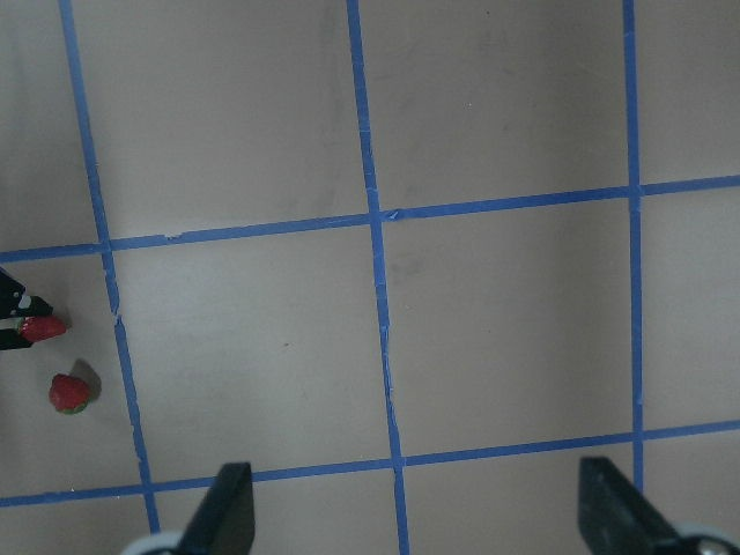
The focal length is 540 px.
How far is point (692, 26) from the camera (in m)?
0.46
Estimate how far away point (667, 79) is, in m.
0.47
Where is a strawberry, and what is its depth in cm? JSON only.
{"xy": [71, 392], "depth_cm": 47.8}
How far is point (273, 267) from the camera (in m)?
0.49
